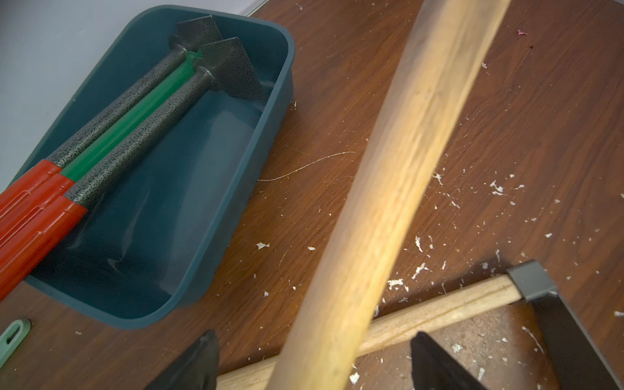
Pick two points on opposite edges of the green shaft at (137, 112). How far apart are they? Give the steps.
Real size ≈ 20.4 cm
Endpoints: (68, 178), (192, 62)
Apparent size = √((192 − 68)² + (178 − 62)²) = 170 px
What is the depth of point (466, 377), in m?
0.07
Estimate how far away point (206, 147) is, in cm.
30.9
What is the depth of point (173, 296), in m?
0.18
